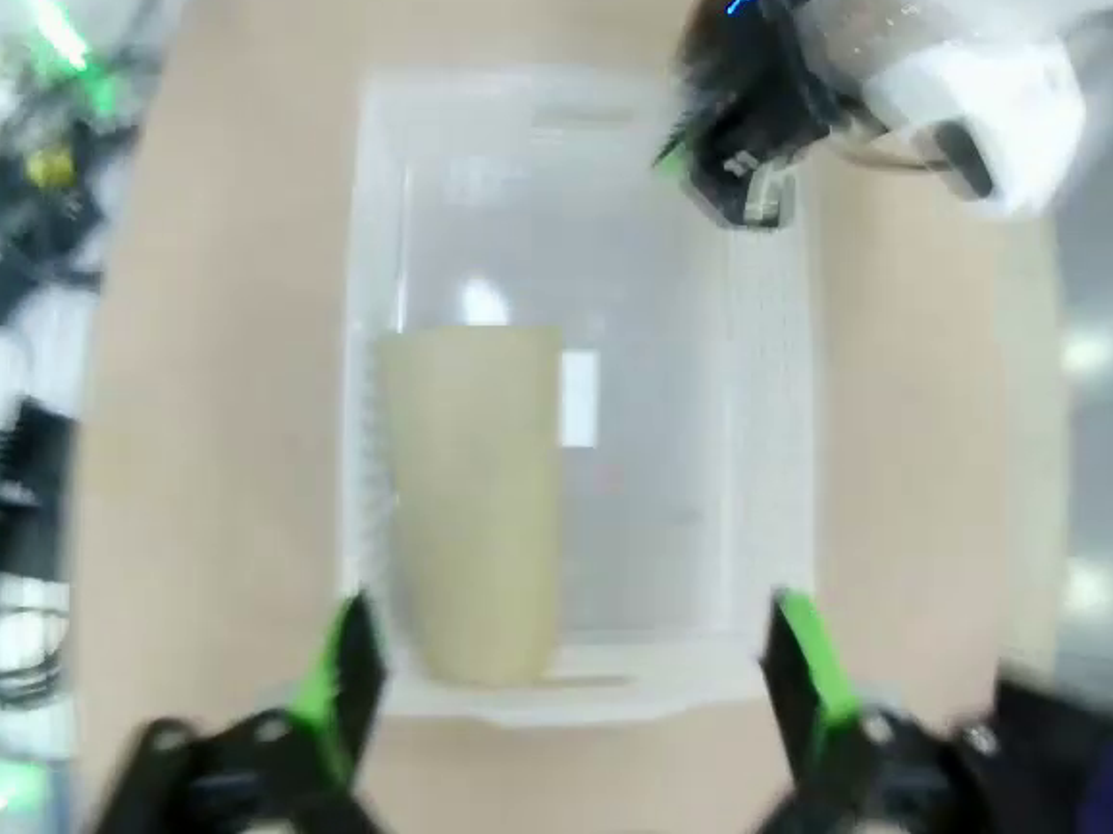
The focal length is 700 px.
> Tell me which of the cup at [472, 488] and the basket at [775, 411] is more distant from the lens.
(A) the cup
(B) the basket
(B)
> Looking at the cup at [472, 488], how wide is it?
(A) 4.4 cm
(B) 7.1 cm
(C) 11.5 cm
(B)
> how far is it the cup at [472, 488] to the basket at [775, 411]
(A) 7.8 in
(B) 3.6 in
(A)
